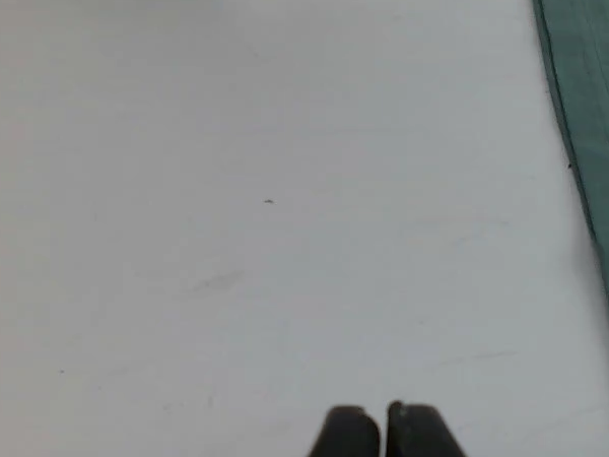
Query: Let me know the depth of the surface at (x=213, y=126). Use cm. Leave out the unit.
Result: 42.7
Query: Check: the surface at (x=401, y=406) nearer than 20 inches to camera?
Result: Yes.
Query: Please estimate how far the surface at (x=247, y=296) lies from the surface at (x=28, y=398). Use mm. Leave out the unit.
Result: 81
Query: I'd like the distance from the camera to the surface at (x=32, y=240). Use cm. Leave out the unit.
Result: 37.6
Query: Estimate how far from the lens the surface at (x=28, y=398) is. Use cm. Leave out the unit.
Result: 31.0
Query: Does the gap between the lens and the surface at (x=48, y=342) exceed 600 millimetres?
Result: No.
